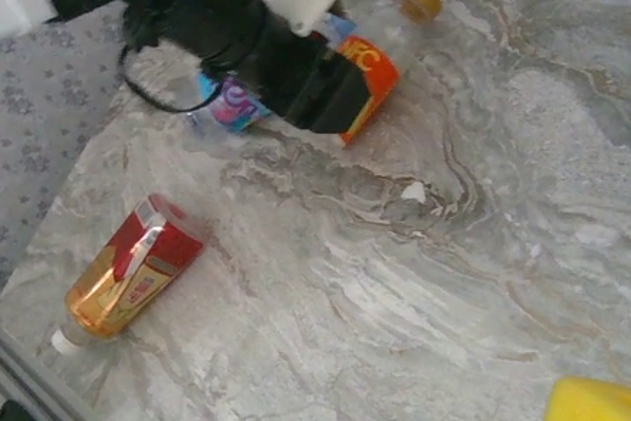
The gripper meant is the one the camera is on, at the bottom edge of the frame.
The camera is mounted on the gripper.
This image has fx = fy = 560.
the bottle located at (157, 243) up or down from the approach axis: Down
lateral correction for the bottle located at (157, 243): Left
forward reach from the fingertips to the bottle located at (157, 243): 381 mm
